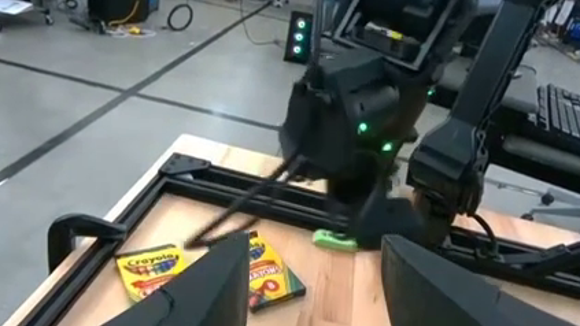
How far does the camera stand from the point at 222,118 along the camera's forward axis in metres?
2.892

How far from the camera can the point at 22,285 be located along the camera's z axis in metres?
1.448

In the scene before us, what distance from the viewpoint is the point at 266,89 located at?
137.24 inches

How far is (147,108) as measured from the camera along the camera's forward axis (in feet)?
9.178

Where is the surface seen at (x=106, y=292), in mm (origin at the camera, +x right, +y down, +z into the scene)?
(-186, 131, 439)

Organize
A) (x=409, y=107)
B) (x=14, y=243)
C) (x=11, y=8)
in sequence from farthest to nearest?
(x=11, y=8)
(x=14, y=243)
(x=409, y=107)

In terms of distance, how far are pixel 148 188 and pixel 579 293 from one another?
1.892ft

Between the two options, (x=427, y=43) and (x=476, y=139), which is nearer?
(x=427, y=43)

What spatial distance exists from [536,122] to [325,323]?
0.640m

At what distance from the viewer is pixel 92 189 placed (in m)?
1.980

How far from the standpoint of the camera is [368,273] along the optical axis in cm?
54.5

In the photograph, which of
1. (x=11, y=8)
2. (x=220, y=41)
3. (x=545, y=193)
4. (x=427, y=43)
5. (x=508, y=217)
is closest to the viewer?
(x=427, y=43)

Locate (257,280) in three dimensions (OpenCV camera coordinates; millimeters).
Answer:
(-37, 129, 485)

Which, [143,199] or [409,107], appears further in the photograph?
[143,199]

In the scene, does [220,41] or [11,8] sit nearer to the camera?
[11,8]

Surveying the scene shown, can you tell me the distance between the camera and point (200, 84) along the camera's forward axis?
334.3 centimetres

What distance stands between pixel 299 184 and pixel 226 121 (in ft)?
7.412

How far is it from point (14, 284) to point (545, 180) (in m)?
1.577

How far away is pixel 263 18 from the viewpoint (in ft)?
17.953

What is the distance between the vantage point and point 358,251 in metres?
0.579

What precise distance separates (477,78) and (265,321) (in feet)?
1.178

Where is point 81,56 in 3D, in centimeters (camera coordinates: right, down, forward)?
(-158.8, -80.9, 333.6)

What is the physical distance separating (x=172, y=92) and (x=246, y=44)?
1.568 meters
